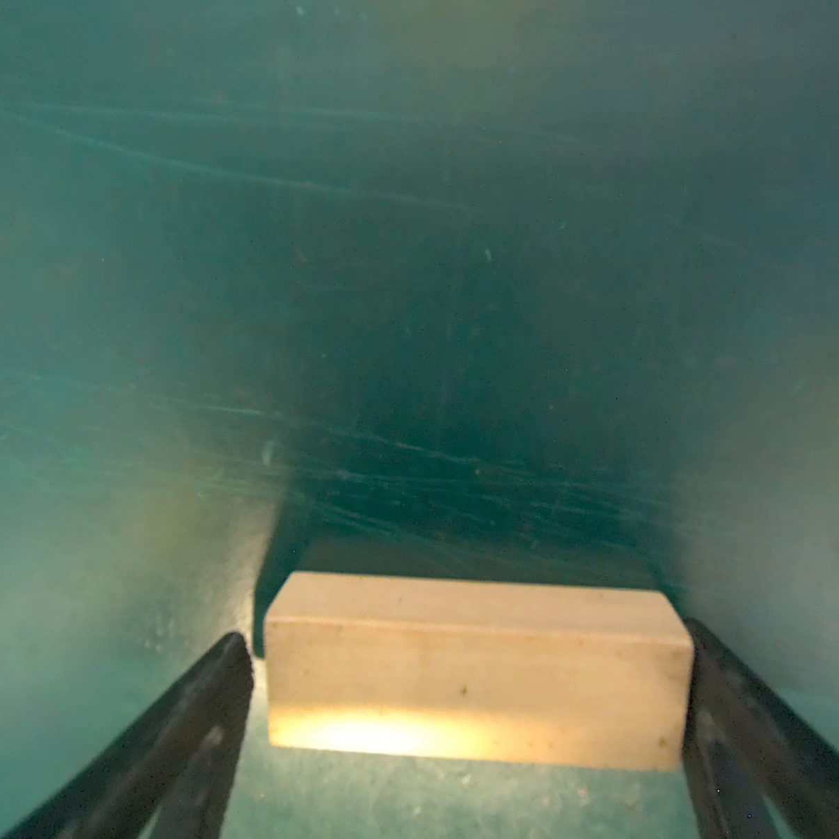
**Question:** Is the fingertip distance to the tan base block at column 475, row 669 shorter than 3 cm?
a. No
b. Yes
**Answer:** b

